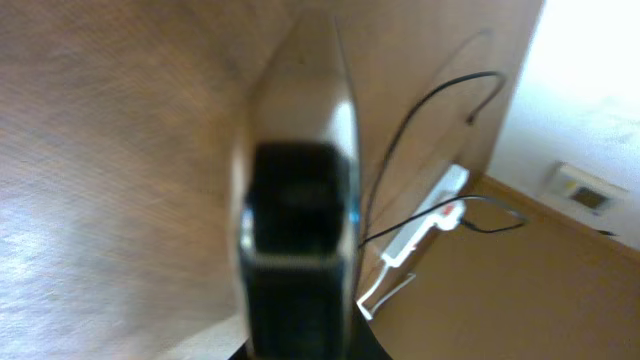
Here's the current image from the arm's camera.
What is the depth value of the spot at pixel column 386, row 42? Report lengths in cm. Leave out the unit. 22.9
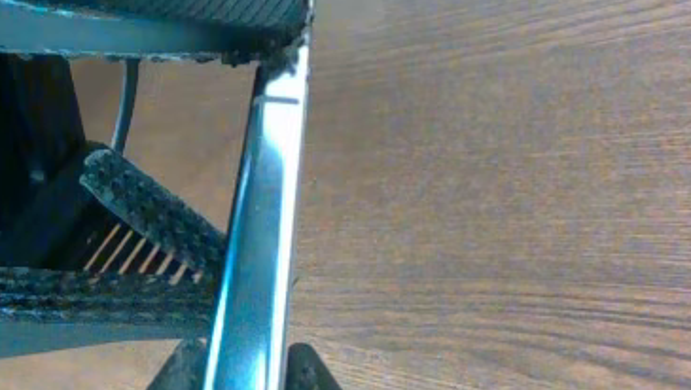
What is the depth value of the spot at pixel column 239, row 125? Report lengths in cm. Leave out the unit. 48.7
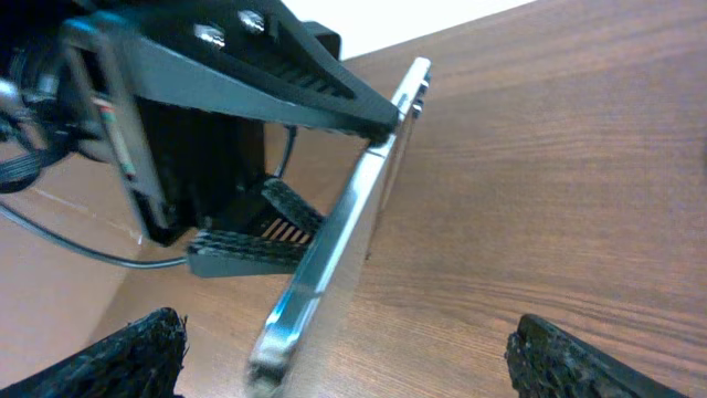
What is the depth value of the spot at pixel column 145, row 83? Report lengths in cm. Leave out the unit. 10.6
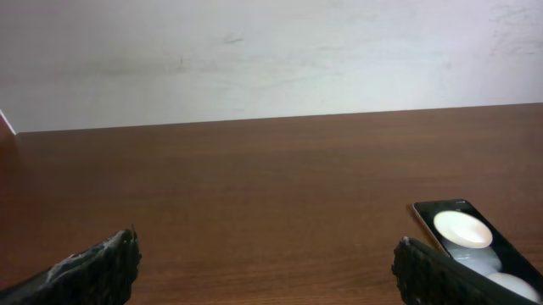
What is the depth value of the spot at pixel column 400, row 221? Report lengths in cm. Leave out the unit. 33.4
